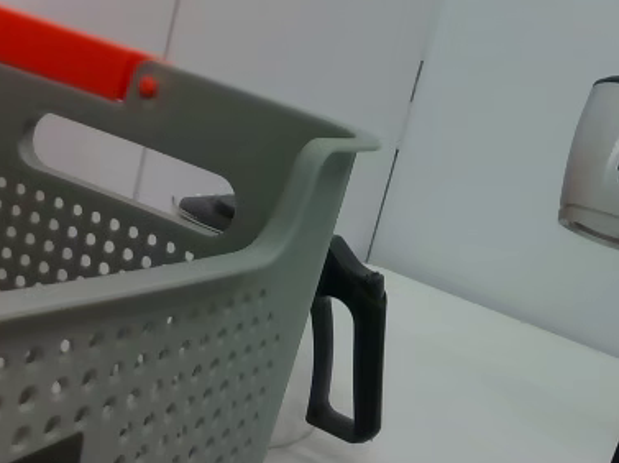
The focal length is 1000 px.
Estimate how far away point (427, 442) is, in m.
0.600
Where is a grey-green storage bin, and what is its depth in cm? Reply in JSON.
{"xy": [119, 339], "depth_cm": 25.8}
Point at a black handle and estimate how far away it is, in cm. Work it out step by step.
Location: (345, 281)
Opposite edges: (342, 438), (351, 251)
Size in pixels = √((351 - 342)² + (438 - 251)²) = 187 px
Physical size ≈ 9.9 cm
Distance = focal length × physical size / size in pixels = 1000 × 9.9 / 187 = 52.9 cm
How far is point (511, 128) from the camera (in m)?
0.927
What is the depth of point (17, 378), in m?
0.228
